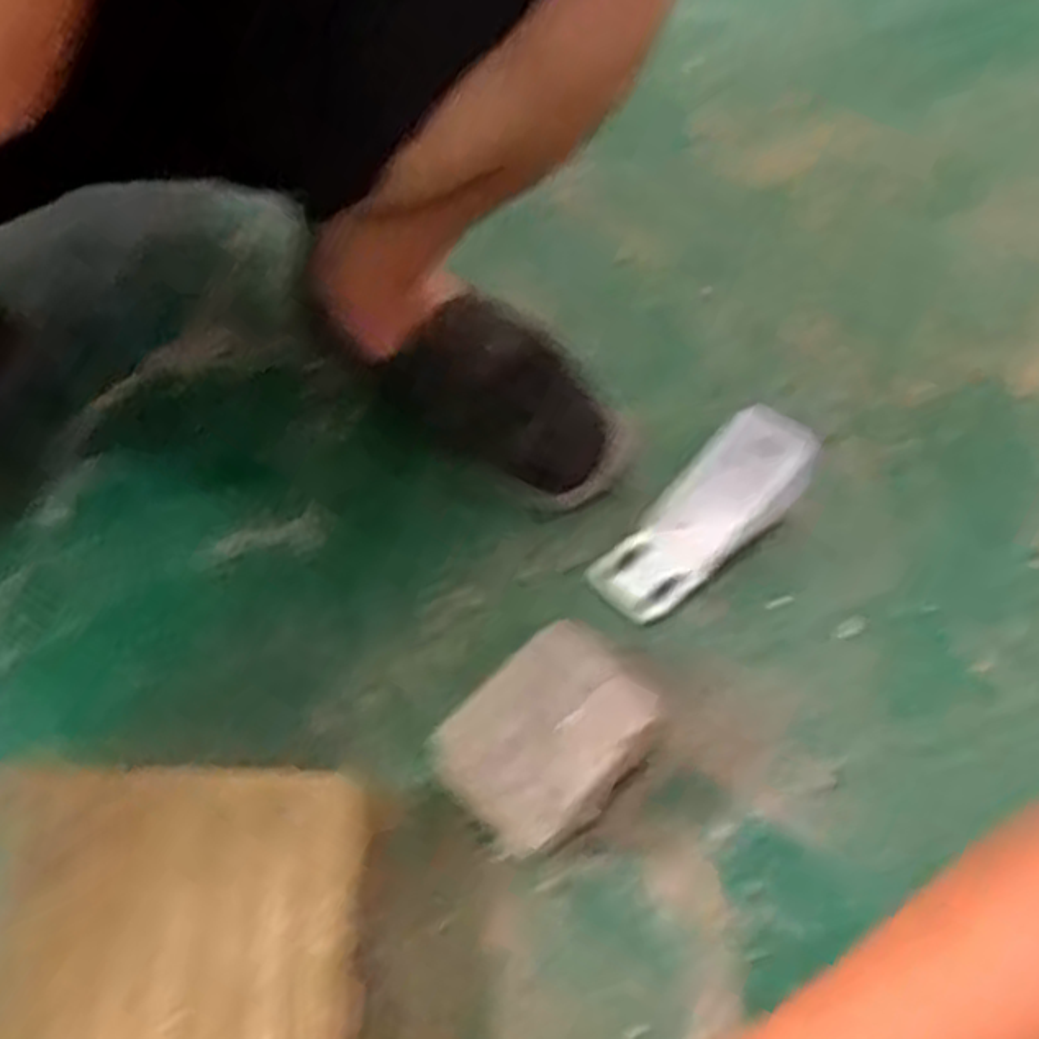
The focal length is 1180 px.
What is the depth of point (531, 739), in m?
0.60
